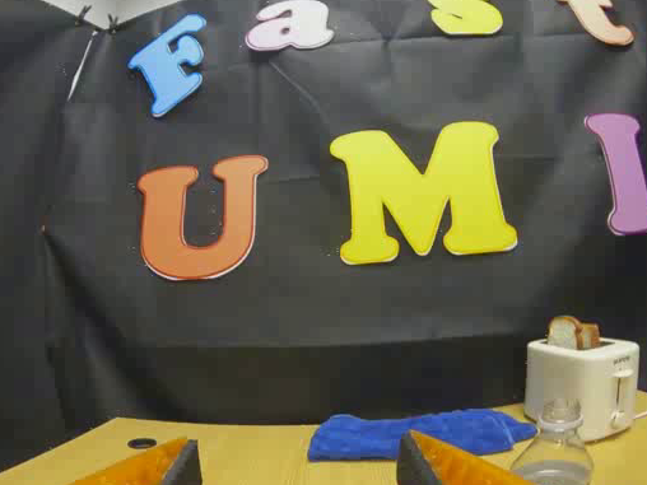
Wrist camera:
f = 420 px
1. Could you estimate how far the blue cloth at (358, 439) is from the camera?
about 0.553m
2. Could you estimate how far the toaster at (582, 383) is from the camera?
about 0.439m
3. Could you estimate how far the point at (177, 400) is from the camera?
about 0.762m
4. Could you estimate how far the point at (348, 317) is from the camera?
about 0.735m
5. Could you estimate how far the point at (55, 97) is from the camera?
about 0.923m
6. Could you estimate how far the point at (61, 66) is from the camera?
about 0.939m
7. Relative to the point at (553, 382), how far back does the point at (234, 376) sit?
about 0.233m
